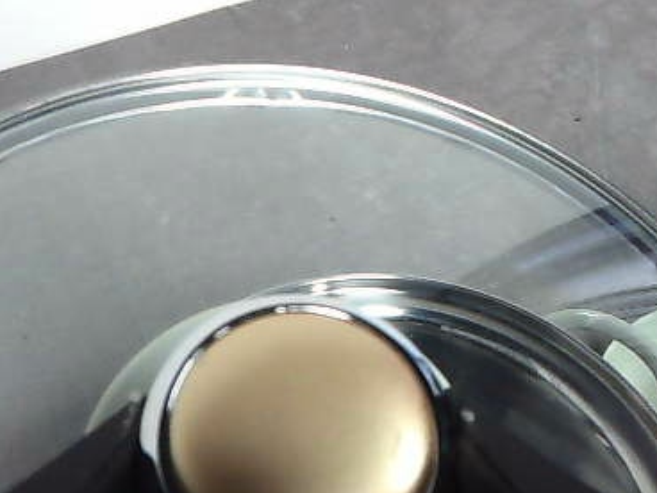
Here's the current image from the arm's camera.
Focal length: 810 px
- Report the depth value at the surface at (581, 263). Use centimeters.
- 19.9cm.
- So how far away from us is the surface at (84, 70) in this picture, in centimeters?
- 71.8cm.
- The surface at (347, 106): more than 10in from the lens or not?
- No.
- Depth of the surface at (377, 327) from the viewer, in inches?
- 4.6in.
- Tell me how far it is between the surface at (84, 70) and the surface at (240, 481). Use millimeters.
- 675mm.
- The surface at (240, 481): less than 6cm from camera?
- No.
